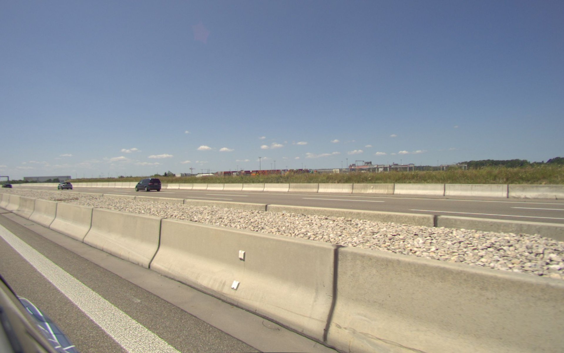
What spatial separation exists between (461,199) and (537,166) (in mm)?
6741

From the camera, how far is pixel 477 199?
18.3 metres

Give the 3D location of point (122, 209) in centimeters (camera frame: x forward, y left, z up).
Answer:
(758, 401, -84)

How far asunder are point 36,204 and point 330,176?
81.0 feet

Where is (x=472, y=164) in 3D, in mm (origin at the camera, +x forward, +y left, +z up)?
(23046, -15341, 802)

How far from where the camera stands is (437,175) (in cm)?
2422

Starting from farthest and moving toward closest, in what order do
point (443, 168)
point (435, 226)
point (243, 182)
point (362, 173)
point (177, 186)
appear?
point (177, 186)
point (243, 182)
point (362, 173)
point (443, 168)
point (435, 226)

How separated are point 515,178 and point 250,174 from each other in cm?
2775

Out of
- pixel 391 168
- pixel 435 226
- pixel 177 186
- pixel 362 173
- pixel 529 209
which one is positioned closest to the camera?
pixel 435 226

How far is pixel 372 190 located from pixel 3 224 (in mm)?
22091

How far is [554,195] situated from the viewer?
54.9ft

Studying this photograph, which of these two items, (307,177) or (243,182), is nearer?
(307,177)

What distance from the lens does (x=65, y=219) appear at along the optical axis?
881 cm

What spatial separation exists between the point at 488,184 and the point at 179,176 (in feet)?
146

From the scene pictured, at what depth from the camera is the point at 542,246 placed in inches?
109

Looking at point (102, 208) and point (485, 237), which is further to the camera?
point (102, 208)

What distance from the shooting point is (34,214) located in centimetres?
1167

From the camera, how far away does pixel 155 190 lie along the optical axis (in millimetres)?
36373

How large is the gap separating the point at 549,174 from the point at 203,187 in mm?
34600

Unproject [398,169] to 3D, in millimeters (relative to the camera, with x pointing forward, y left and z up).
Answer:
(25934, -10708, 523)

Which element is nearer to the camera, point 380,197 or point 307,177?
point 380,197

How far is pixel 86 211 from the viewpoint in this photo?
7.56 metres

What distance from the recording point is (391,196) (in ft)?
71.6
